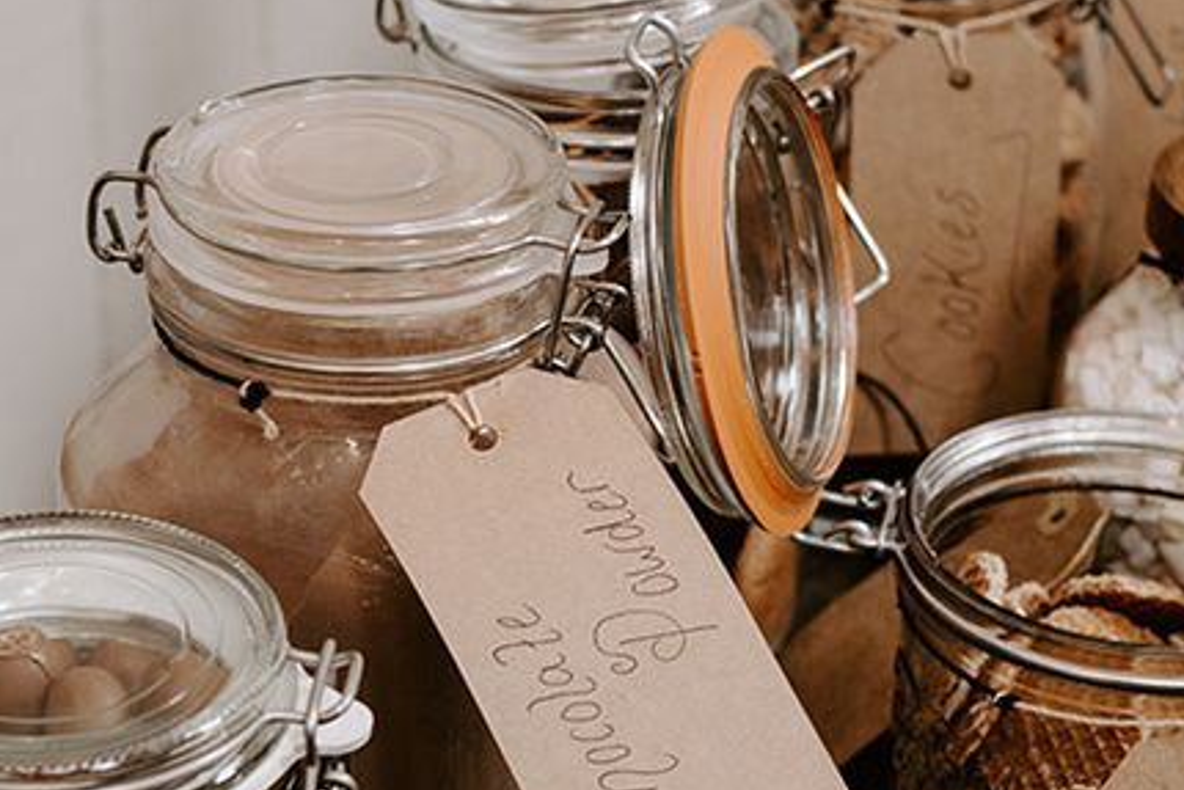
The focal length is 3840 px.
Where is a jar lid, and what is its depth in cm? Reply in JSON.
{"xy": [48, 686], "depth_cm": 73.4}
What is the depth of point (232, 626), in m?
0.750
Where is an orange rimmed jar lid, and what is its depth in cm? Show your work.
Location: (742, 282)
Edges: (720, 34), (769, 529)
Apparent span = √((769 - 720)² + (529 - 34)²) = 497 px
Actual span ≈ 10.9 cm
Depth = focal length × actual span / apparent span = 3840 × 10.9 / 497 = 84.2 cm
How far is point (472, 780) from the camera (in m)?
0.848
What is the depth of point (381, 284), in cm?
78.6
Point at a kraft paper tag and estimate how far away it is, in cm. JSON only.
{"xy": [601, 642], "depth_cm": 78.6}
